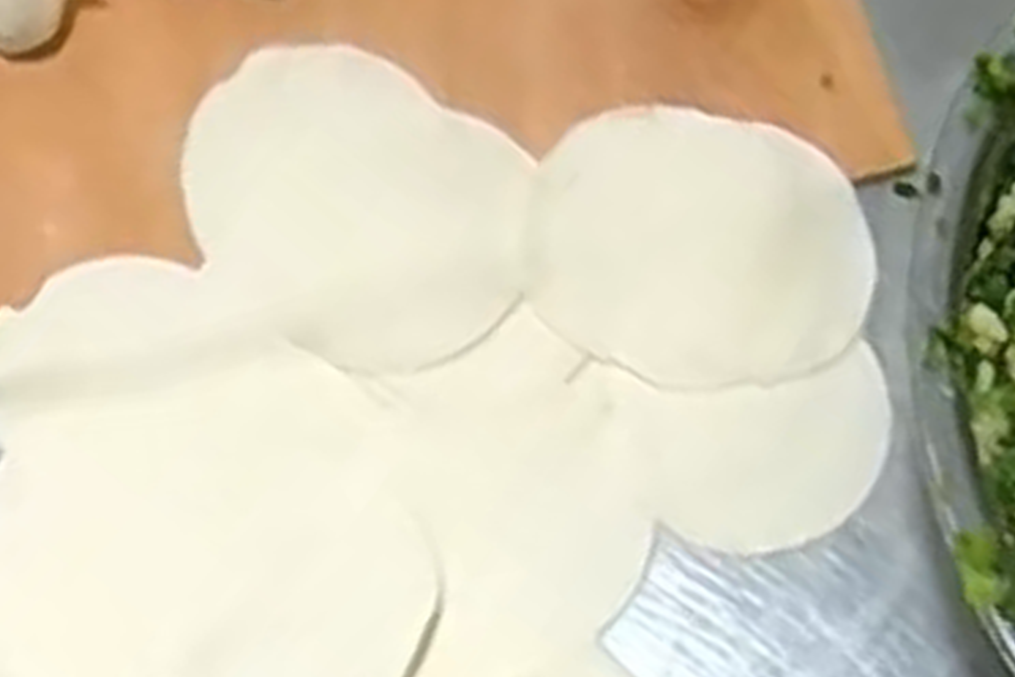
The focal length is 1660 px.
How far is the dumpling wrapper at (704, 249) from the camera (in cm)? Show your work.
Edges: (531, 253), (875, 253)
True size ≈ 9.4 cm
Size in the image = 875 − 531 = 344 px
Depth = focal length × true size ÷ size in the image = 1660 × 9.4 ÷ 344 = 45.4 cm
